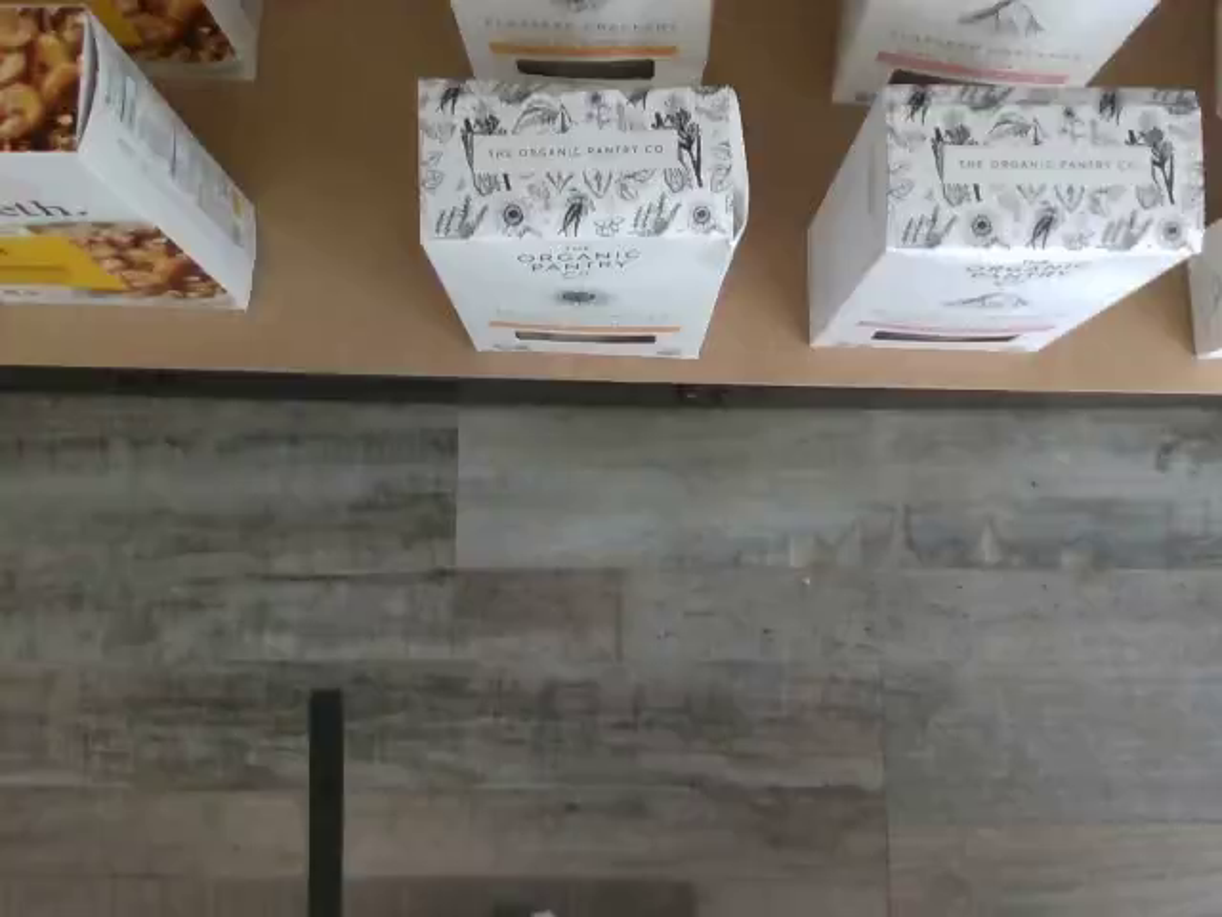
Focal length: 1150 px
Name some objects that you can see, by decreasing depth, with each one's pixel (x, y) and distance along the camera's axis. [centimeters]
- white patterned cracker box: [107, 197]; 45.7 cm
- white patterned cracker box: [957, 216]; 43.6 cm
- white patterned cracker box: [554, 218]; 43.2 cm

